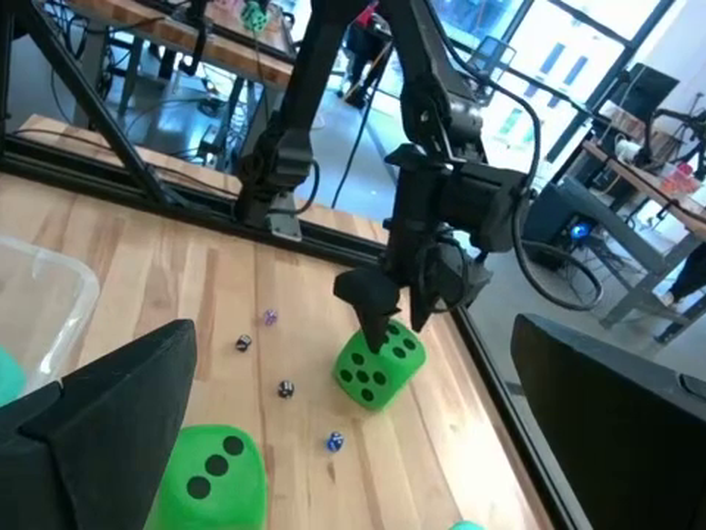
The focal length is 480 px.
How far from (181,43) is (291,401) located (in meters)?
1.349

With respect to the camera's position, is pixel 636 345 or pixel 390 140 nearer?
pixel 636 345

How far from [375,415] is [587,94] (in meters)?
5.173

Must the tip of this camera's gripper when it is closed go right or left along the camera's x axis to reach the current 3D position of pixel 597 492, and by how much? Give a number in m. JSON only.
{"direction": "right", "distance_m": 0.039}

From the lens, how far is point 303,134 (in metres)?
0.657

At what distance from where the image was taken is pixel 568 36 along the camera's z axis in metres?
4.683

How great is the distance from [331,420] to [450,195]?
10.89 inches

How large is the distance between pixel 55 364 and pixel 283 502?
250 millimetres

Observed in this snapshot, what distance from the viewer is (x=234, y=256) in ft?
2.253

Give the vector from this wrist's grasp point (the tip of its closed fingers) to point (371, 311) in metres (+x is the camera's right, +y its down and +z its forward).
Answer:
(0.014, 0.027, 0.361)

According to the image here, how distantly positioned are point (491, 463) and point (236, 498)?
371mm

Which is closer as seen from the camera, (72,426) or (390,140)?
(72,426)

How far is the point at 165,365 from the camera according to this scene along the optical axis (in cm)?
8.6

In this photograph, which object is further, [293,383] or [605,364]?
[293,383]

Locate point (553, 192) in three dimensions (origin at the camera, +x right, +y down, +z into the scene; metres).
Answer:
(1.521, -0.555, 3.752)

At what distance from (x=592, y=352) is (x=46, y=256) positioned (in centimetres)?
36.2

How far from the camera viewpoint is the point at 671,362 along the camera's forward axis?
327.0 cm

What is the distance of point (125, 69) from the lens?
257.3cm

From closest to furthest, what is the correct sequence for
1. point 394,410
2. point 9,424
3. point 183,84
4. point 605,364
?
1. point 9,424
2. point 605,364
3. point 394,410
4. point 183,84

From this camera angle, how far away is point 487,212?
43.3 centimetres

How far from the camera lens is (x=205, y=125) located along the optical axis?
282.1 cm

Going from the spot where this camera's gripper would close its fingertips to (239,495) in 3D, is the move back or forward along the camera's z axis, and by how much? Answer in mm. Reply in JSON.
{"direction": "forward", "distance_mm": 230}

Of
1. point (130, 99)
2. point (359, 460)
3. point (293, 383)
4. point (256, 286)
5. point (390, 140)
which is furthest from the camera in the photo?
point (390, 140)

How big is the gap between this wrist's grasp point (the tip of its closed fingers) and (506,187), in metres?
0.361

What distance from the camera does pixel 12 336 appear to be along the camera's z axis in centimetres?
43.2

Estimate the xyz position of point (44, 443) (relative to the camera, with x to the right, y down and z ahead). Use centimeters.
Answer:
(-3.7, 2.2, 5.5)

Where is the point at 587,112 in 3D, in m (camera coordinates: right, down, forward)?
(2.073, -1.352, 4.372)
